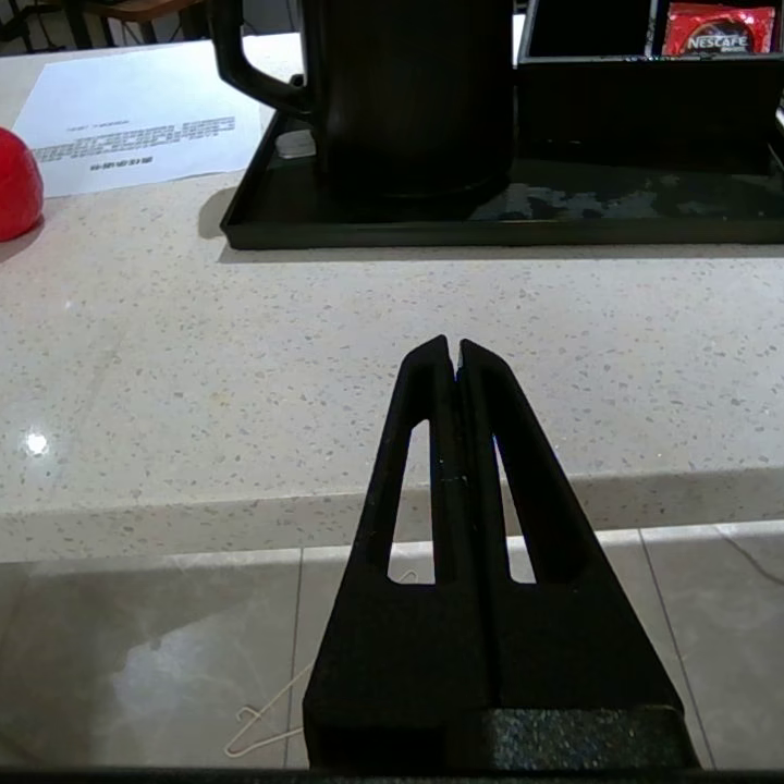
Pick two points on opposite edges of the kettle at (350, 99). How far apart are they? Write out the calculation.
Real size ≈ 16.2 cm
Edge pixels: (255, 99), (513, 99)
Size in pixels = 513 - 255 = 258 px
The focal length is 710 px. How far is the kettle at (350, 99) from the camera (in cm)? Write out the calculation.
Distance = focal length × real size / size in pixels = 710 × 16.2 / 258 = 44.6 cm
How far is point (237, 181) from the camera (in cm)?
49.7
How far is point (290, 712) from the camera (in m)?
1.06
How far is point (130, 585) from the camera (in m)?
1.23
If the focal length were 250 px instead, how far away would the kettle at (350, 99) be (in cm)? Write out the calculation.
Distance = focal length × real size / size in pixels = 250 × 16.2 / 258 = 15.7 cm
